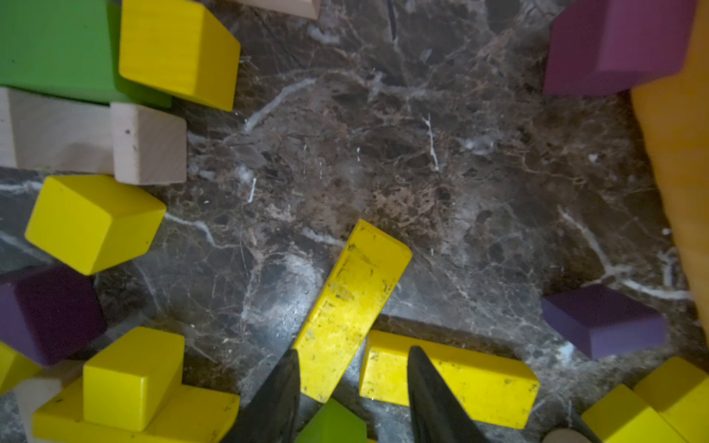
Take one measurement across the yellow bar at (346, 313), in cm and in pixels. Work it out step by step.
Physical size ≈ 3.0 cm
Opposite edges: (318, 298), (370, 327)
Size in the image = sqrt((370 - 318)^2 + (327 - 298)^2) = 60 px
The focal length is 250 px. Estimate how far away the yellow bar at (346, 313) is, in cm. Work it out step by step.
Distance = focal length * physical size / size in the image = 250 * 3.0 / 60 = 12.5 cm
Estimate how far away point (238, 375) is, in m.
0.15
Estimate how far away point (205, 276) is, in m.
0.14
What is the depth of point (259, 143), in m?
0.12
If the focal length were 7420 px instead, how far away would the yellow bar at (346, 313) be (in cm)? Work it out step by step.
Distance = focal length * physical size / size in the image = 7420 * 3.0 / 60 = 371.0 cm
